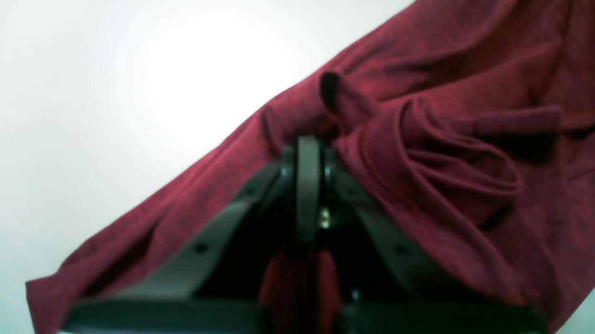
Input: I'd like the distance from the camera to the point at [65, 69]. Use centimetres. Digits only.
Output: 14.6
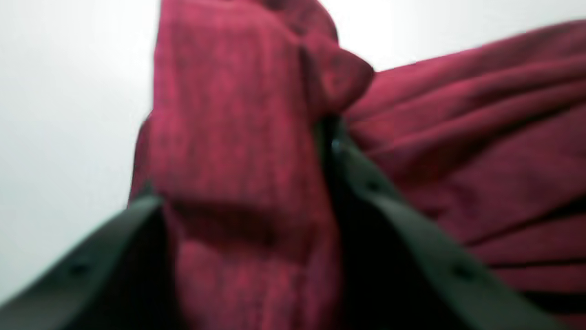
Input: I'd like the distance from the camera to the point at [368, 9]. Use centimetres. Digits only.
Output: 20.2
